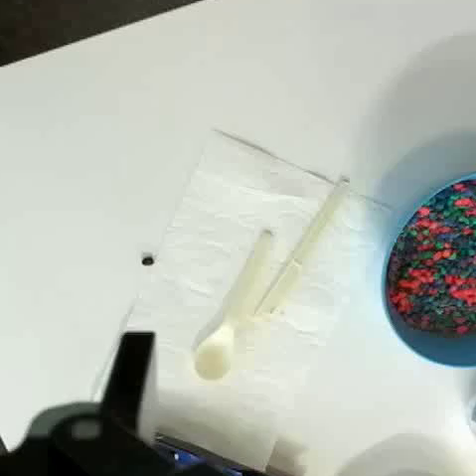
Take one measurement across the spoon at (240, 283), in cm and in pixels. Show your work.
True size ≈ 14.9 cm
Opposite edges: (204, 378), (262, 230)
Apparent size = √((262 - 204)² + (378 - 230)²) = 159 px
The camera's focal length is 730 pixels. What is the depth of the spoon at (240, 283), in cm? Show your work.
Depth = focal length · true size / apparent size = 730 · 14.9 / 159 = 68.4 cm
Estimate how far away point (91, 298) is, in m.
0.638
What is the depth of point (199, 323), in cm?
65.9
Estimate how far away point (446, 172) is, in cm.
63.6
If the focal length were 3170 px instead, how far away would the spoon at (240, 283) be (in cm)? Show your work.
Depth = focal length · true size / apparent size = 3170 · 14.9 / 159 = 297.1 cm
